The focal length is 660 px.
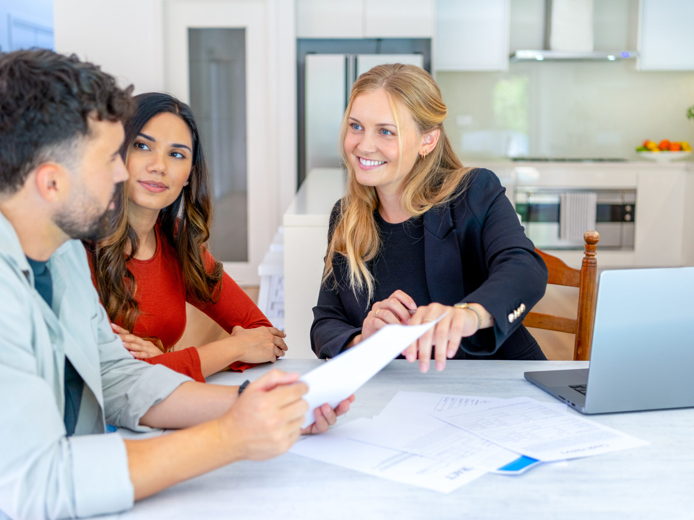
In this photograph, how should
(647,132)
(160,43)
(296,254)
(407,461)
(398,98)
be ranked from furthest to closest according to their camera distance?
1. (647,132)
2. (160,43)
3. (296,254)
4. (398,98)
5. (407,461)

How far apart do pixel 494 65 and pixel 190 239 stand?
396cm

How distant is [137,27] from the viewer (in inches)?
178

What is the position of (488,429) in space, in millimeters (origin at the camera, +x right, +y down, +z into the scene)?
(215, 259, 1018)

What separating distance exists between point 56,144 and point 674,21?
5306mm

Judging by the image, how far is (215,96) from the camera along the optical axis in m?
4.68

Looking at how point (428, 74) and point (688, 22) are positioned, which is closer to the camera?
point (428, 74)

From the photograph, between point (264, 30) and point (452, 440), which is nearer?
point (452, 440)

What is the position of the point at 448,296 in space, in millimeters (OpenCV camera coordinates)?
(239, 85, 1568)

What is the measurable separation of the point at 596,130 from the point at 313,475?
518 centimetres

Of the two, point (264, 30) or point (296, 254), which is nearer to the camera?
point (296, 254)

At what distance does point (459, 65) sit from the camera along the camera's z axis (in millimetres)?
5010

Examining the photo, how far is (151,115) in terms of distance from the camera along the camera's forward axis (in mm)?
1496

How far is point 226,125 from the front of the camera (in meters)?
4.70

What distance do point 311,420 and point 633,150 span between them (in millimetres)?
5197

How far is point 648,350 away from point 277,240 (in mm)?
2395

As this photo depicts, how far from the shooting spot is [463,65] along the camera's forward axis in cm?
501

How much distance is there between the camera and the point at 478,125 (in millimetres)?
5432

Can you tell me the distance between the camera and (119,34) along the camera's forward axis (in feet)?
14.8

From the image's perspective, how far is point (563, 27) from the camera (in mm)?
5047

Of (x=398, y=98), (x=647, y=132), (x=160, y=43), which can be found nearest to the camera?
(x=398, y=98)

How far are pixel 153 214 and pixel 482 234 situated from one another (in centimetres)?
77

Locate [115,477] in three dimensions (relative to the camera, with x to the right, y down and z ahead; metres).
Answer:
(-0.27, 0.25, 0.76)
